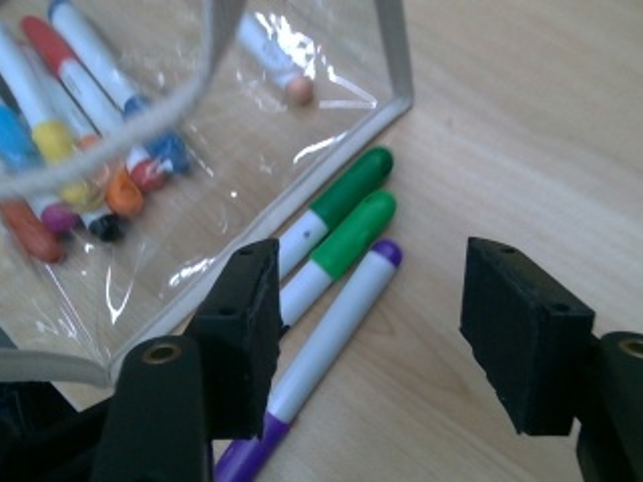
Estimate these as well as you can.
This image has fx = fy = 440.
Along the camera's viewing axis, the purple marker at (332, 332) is 7.4 inches out.
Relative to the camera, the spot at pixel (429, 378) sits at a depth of 7.4 inches.
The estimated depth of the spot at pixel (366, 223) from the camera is 7.7 inches.
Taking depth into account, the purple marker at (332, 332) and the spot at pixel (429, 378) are 1.8 inches apart.
